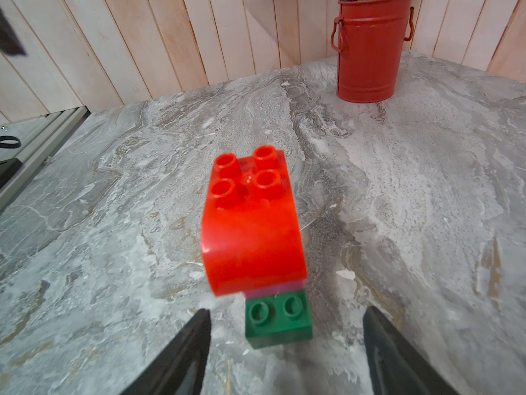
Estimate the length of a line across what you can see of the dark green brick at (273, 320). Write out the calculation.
True size: about 3.2 cm
Edge pixels: (245, 325), (310, 314)
Apparent size = sqrt((310 - 245)^2 + (325 - 314)^2) = 66 px
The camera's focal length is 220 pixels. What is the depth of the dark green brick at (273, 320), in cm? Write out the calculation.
Depth = focal length * true size / apparent size = 220 * 3.2 / 66 = 10.7 cm
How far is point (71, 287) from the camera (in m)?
0.18
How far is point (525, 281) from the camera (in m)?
0.14
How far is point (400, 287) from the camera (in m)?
0.14
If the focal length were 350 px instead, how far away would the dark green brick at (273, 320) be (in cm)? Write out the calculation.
Depth = focal length * true size / apparent size = 350 * 3.2 / 66 = 17.0 cm
